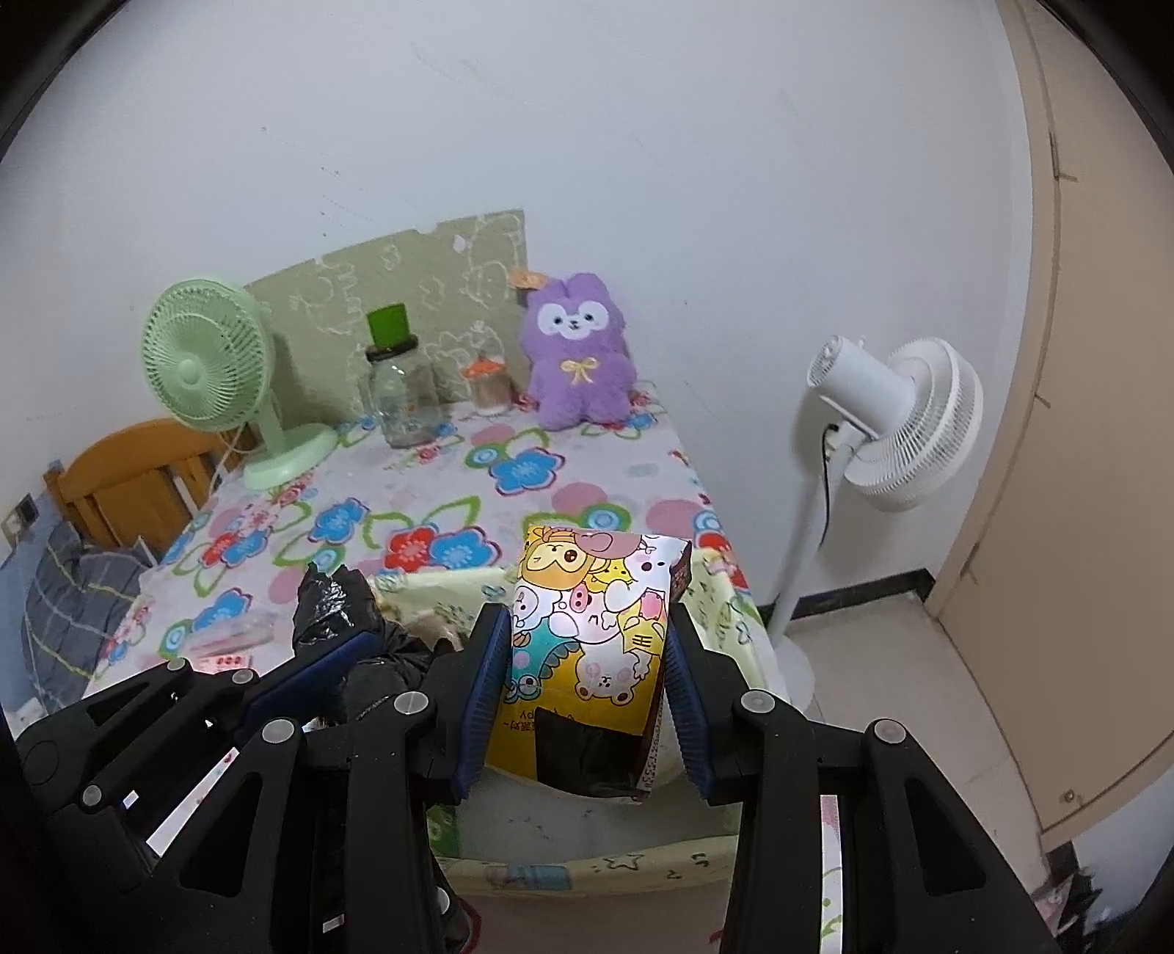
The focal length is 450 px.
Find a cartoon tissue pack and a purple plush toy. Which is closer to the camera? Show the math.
Cartoon tissue pack: at (577, 726), depth ≈ 9.7 cm
Purple plush toy: at (572, 326), depth ≈ 53.9 cm
Compare the depths: 9.7 < 53.9
Closer: cartoon tissue pack
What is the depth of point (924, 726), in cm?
79.3
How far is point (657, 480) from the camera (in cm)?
45.5
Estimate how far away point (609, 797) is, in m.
0.091
